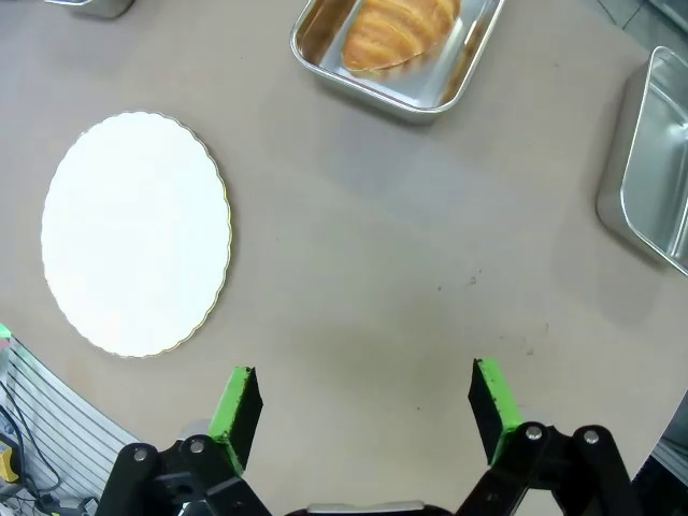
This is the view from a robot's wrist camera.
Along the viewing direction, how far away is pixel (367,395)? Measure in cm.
31.2
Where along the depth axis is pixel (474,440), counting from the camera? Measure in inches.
12.1
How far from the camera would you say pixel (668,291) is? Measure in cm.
28.0
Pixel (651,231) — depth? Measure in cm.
27.6
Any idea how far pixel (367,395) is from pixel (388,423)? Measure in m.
0.033
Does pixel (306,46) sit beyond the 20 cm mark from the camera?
yes
